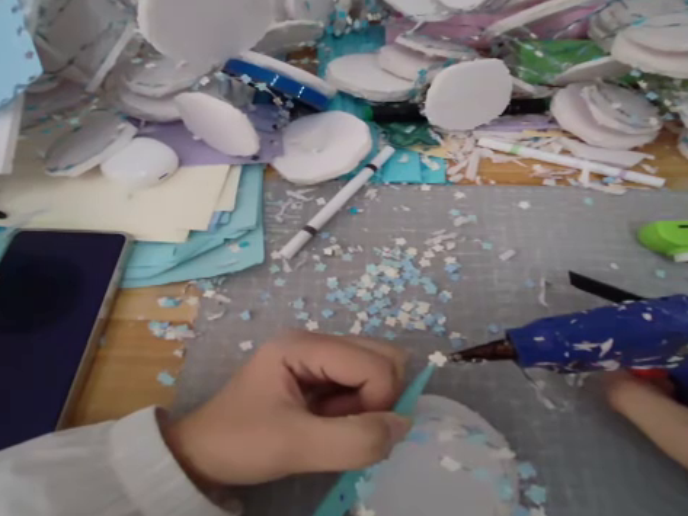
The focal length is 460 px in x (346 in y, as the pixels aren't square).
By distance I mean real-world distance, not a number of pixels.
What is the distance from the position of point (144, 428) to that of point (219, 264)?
4.88 inches

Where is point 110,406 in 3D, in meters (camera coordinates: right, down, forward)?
(-0.127, 0.105, 0.263)

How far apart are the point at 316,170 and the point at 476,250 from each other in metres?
0.127

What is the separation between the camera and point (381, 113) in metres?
0.322

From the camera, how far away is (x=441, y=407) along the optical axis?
246 millimetres

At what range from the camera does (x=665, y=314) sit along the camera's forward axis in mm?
172

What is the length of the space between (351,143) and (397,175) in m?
0.045

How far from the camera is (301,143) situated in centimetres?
32.1

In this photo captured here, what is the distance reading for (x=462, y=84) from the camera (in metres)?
0.295

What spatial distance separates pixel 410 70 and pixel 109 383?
350mm

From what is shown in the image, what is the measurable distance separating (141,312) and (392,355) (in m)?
0.162

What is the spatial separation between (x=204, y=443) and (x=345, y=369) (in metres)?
0.066

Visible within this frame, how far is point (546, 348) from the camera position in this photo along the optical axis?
179 millimetres

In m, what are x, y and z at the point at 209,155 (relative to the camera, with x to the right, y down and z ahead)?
(-0.097, -0.098, 0.320)

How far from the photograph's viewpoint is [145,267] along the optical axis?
29.1 centimetres

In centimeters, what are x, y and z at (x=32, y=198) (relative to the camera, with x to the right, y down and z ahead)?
(-21.1, -5.4, 30.4)

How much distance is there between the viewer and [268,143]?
1.079ft

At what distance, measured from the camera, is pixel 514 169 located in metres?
0.332
